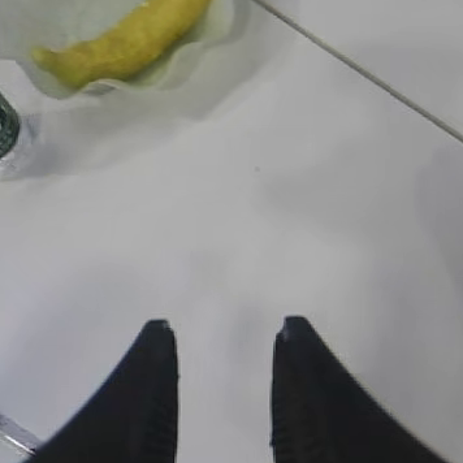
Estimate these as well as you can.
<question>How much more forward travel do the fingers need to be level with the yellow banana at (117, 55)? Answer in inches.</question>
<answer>16.5 inches.</answer>
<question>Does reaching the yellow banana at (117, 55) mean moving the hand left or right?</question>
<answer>Left.</answer>
